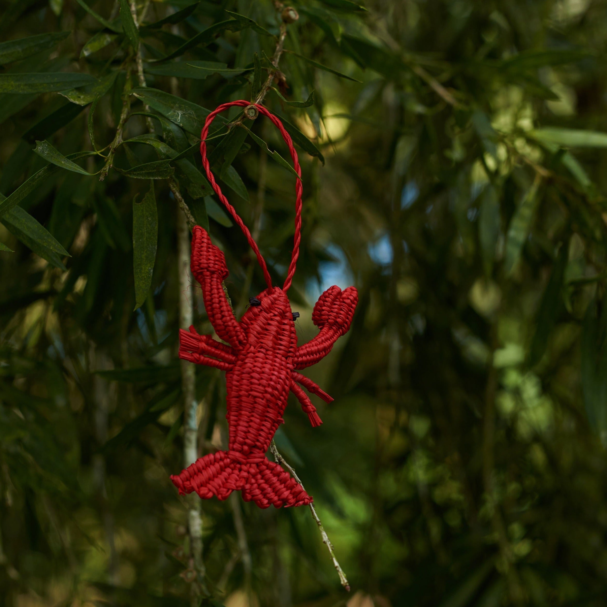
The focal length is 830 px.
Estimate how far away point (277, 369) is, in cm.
39.1
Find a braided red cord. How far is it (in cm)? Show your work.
Location: (231, 208)
Endpoints: (229, 102), (289, 285)
Apparent size = √((289 − 229)² + (285 − 102)²) = 193 px
Physical size ≈ 9.4 cm
Depth = focal length × physical size ÷ apparent size = 830 × 9.4 ÷ 193 = 40.4 cm
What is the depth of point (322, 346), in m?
0.41
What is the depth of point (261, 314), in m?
0.40
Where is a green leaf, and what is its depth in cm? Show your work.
Location: (144, 243)
Endpoints: (139, 306), (151, 181)
Apparent size = √((151 − 139)² + (306 − 181)²) = 126 px
Physical size ≈ 6.1 cm
Depth = focal length × physical size ÷ apparent size = 830 × 6.1 ÷ 126 = 40.2 cm
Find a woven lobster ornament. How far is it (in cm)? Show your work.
Location: (255, 359)
Endpoints: (255, 501), (261, 107)
Apparent size = √((261 − 255)² + (501 − 107)²) = 394 px
Physical size ≈ 18.7 cm
Depth = focal length × physical size ÷ apparent size = 830 × 18.7 ÷ 394 = 39.4 cm
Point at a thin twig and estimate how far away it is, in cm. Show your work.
Location: (314, 516)
Endpoints: (272, 440), (348, 592)
Apparent size = √((348 − 272)² + (592 − 440)²) = 170 px
Physical size ≈ 7.7 cm
Depth = focal length × physical size ÷ apparent size = 830 × 7.7 ÷ 170 = 37.6 cm
